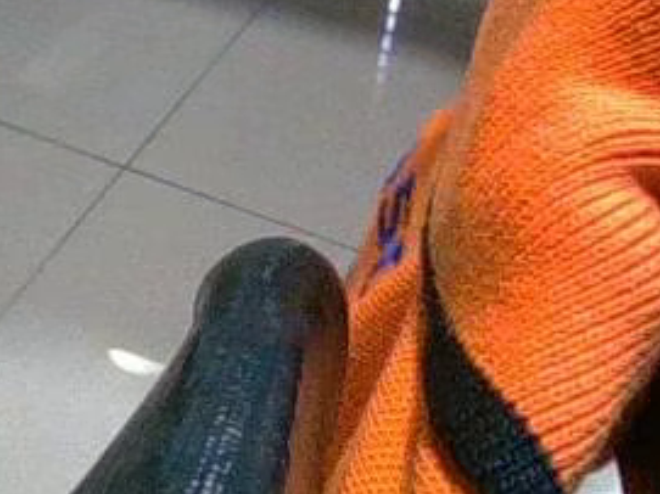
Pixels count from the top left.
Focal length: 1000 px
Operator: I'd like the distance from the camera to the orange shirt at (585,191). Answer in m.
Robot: 0.073
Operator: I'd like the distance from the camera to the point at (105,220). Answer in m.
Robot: 1.154
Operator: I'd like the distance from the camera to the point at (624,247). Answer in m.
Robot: 0.072
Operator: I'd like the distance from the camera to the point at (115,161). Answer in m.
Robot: 1.214
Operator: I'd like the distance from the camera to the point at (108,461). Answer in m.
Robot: 0.073
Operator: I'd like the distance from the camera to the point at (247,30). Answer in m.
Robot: 1.432
